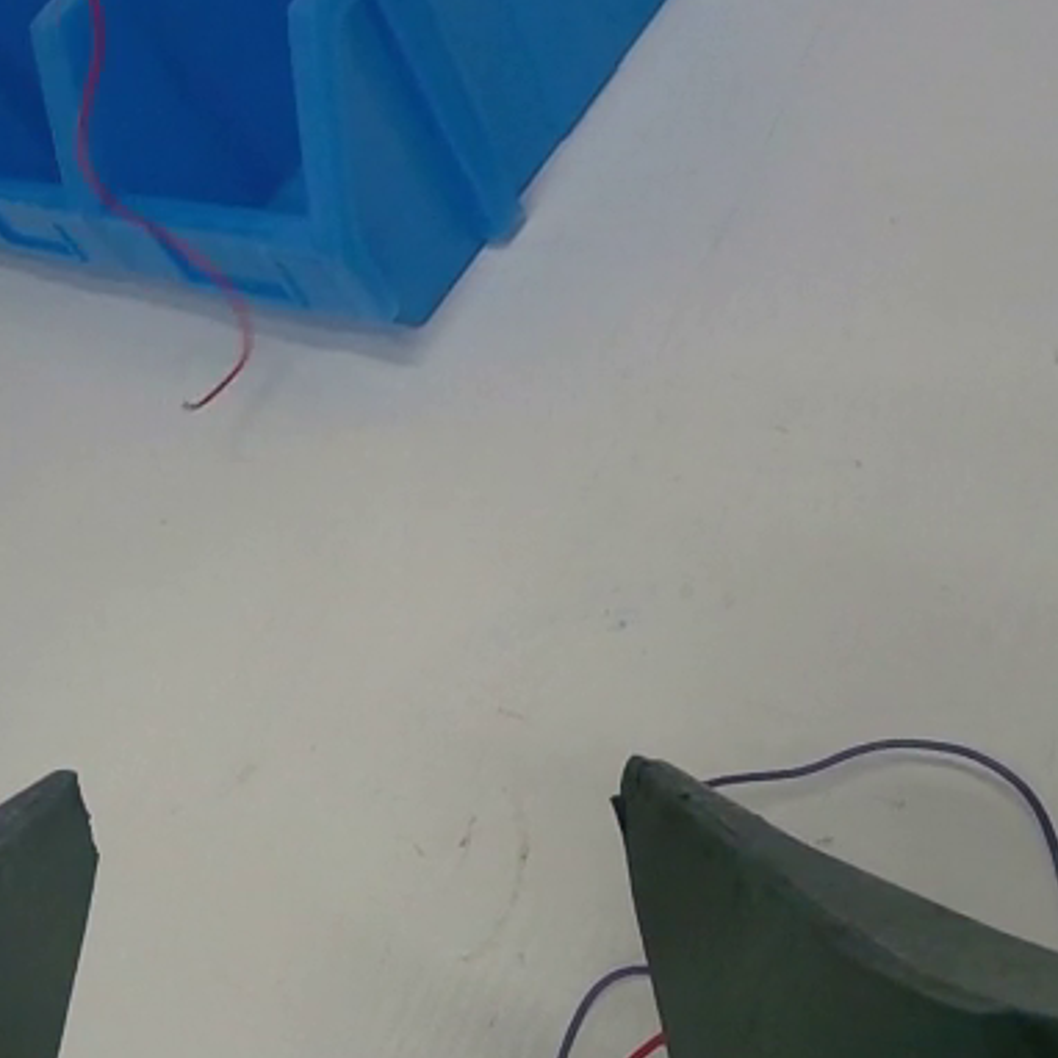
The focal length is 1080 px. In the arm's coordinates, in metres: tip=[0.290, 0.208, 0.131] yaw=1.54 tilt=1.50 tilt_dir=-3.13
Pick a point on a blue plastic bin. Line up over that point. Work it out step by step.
Blue plastic bin: pixel (339, 137)
Going straight down, the gripper lands at: (622, 1017)
Error right in the picture ≈ -0.025 m
Error up in the picture ≈ 0.235 m
Picture right, in the arm's axes = (cos(yaw), sin(yaw)) = (cos(1.54), sin(1.54)) = (0.031, 1.000)
Picture up, in the arm's axes = (-sin(yaw), cos(yaw)) = (-1.000, 0.031)
Move = error right × picture right + error up × picture up = -0.025 × (0.031, 1.000) + 0.235 × (-1.000, 0.031) = (-0.236, -0.018) m
Goal = tip + move = (0.290, 0.208) + (-0.236, -0.018) = (0.054, 0.190) m
Length of the move = √((-0.236)² + (-0.018)²) = 0.237 m
Lined up before the move (within 0.02 m)? 0.237 ≥ 0.02, so no
